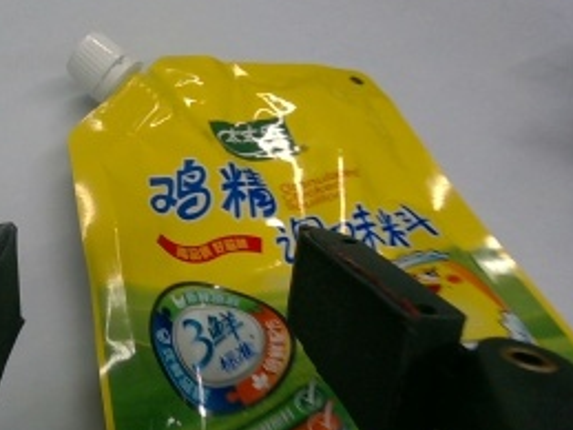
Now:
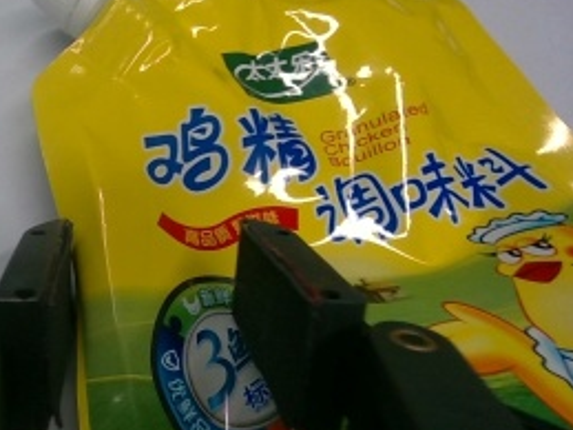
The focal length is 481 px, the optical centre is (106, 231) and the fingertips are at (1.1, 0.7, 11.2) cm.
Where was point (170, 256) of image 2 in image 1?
[164, 265]
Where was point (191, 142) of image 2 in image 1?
[183, 184]
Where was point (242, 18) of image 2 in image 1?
[225, 96]
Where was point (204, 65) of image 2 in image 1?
[195, 128]
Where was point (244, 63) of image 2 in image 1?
[225, 129]
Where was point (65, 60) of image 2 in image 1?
[93, 118]
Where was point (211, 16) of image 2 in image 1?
[201, 93]
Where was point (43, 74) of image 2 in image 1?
[76, 127]
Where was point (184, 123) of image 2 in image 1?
[179, 169]
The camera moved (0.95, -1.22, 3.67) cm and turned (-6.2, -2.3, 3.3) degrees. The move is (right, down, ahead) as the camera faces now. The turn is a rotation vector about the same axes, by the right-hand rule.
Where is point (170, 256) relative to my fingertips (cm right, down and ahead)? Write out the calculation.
Match in image 1: (164, 265)
Lens distortion: small
Without the rotation = (164, 265) rotated by (6.2, 2.3, -3.3) degrees = (184, 209)
Parallax in y = 209 - 256 = -47 px
Pixels from centre = 209 - 231 = -22 px
Depth = (focal length · move down - pixels from centre · move ahead) / parallax = (481 · (-1.22) - (-22) · 3.67) / (-47) = (-586.82 - (-80.74)) / (-47) = -506.08 / (-47) = 10.8 cm
Right of the camera = (x - centre x) · depth / focal length = (170 - 106) · 10.8 / 481 = 1.4 cm
Down from the camera = (y - centre y) · depth / focal length = (256 - 231) · 10.8 / 481 = 0.6 cm
Offset = (right, down, depth) - fingertips = (1.4, 0.6, 10.8) - (1.1, 0.7, 11.2) = (0.3, -0.1, -0.4) cm
Between the fingers? yes
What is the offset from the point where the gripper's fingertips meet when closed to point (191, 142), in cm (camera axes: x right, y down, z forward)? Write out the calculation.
Match in image 1: (183, 184)
Lens distortion: small
Without the rotation = (183, 184) rotated by (6.2, 2.3, -3.3) degrees = (200, 125)
Parallax in y = 125 - 142 = -17 px
Pixels from centre = 125 - 231 = -106 px
Depth = (focal length · move down - pixels from centre · move ahead) / parallax = (481 · (-1.22) - (-106) · 3.67) / (-17) = (-586.82 - (-389.02)) / (-17) = -197.8 / (-17) = 11.6 cm
Right of the camera = (x - centre x) · depth / focal length = (191 - 106) · 11.6 / 481 = 2.0 cm
Down from the camera = (y - centre y) · depth / focal length = (142 - 231) · 11.6 / 481 = -2.1 cm
Offset = (right, down, depth) - fingertips = (2.0, -2.1, 11.6) - (1.1, 0.7, 11.2) = (0.9, -2.8, 0.4) cm
Between the fingers? no
